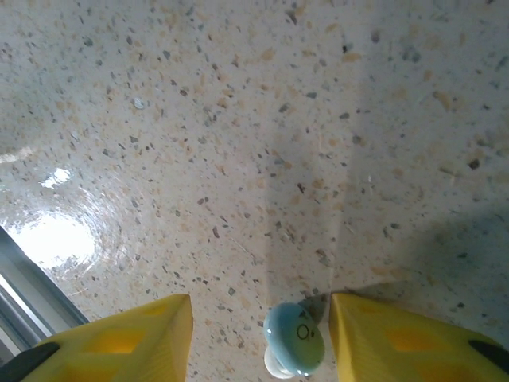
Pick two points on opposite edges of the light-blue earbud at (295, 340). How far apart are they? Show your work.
True size ≈ 1.6 cm
Edge pixels: (267, 341), (323, 340)
Size in pixels = √((323 - 267)² + (341 - 340)²) = 56 px
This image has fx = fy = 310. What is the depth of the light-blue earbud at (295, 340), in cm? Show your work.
Depth = focal length × true size / size in pixels = 310 × 1.6 / 56 = 8.9 cm
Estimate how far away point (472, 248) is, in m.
0.07
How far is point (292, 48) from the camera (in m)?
0.08
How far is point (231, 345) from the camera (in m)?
0.12
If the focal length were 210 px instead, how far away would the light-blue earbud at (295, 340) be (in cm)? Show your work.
Depth = focal length × true size / size in pixels = 210 × 1.6 / 56 = 6.0 cm
